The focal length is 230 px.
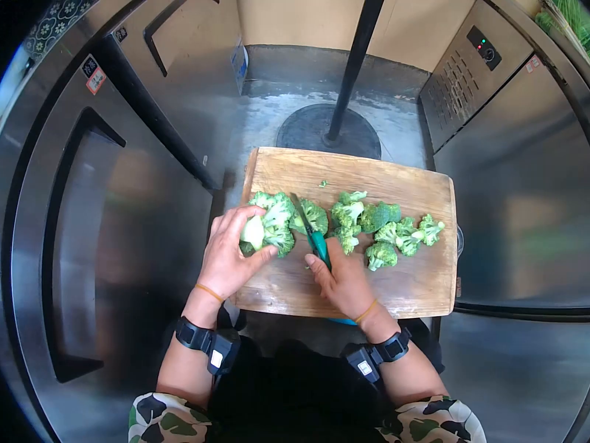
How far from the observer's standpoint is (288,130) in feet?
2.83

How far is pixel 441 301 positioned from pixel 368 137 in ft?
2.29

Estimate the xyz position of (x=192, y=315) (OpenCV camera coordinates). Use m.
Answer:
(-0.134, 0.117, 0.251)

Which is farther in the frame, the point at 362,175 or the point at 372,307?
the point at 362,175

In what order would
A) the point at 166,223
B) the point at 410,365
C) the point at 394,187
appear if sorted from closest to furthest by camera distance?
the point at 410,365, the point at 394,187, the point at 166,223

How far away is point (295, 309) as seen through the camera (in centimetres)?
40.6

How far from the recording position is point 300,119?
0.87 metres

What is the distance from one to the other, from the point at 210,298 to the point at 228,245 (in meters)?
0.07

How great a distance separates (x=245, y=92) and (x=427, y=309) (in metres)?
1.08

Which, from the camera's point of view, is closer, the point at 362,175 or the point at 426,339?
the point at 426,339

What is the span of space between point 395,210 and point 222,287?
339 mm

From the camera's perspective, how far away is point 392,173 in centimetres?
46.6

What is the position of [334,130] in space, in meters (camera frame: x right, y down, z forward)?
(0.135, -0.325, 0.754)

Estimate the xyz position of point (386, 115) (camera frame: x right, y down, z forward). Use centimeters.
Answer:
(43.1, -51.3, 94.3)

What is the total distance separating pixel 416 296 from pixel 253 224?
14.06 inches

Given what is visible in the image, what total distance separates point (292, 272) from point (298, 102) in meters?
0.82

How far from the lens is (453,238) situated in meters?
0.43

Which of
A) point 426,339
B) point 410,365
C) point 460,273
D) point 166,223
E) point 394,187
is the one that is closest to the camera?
point 410,365

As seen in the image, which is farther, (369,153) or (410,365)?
(369,153)

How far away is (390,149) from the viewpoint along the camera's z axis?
910mm

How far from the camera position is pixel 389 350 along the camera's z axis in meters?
0.25

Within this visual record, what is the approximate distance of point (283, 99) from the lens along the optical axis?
0.94 m

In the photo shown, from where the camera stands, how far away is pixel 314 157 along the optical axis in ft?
1.53
